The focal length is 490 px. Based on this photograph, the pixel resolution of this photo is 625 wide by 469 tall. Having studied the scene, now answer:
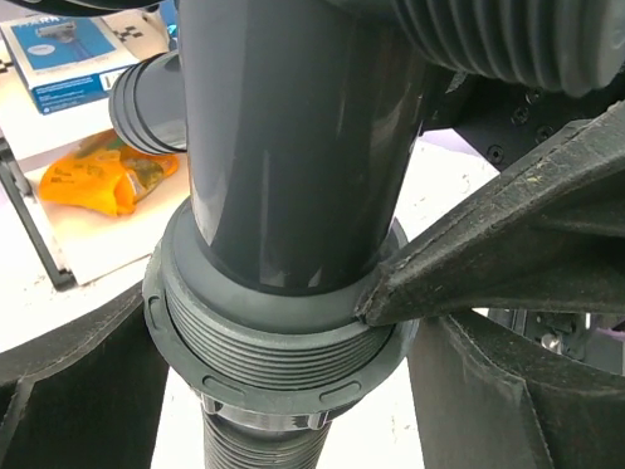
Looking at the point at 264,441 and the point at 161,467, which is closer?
the point at 264,441

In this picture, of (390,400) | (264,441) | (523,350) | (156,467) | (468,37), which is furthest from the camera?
(390,400)

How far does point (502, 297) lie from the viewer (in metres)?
0.107

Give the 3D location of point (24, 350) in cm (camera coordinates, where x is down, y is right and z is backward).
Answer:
(2.1, -5.2, -8.8)

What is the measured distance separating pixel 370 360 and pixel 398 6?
74 mm

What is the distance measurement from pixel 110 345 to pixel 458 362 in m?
0.067

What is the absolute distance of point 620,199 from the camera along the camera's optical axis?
0.102 meters

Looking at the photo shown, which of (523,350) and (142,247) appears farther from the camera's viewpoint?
(142,247)

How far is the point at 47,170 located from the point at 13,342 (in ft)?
0.789

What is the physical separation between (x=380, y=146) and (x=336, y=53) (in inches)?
0.74

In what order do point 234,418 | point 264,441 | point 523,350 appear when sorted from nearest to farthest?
point 523,350
point 234,418
point 264,441

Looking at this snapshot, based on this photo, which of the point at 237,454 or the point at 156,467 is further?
the point at 156,467

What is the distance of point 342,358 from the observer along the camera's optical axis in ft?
0.334

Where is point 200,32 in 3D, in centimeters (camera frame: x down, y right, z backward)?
(-3.0, -1.6, -7.1)

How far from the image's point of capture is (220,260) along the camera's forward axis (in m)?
0.098

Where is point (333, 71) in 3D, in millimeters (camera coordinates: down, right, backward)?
(-23, 3, -69)

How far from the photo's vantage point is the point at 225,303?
0.099 m

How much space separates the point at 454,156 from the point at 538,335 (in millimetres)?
364

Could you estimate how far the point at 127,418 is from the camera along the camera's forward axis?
106mm

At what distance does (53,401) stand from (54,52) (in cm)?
58.9

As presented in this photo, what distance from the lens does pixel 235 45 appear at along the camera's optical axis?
0.225 feet

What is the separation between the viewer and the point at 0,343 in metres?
0.584

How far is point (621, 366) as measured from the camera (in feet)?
1.922
